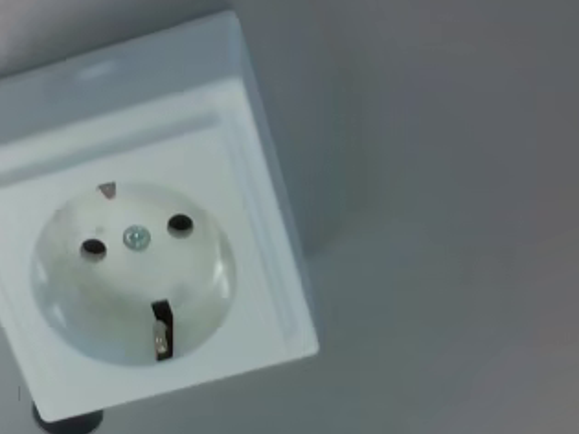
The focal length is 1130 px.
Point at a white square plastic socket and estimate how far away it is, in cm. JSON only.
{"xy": [113, 179], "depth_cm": 20.6}
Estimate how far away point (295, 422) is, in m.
0.291
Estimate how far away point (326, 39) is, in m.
0.243
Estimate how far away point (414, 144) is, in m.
0.254
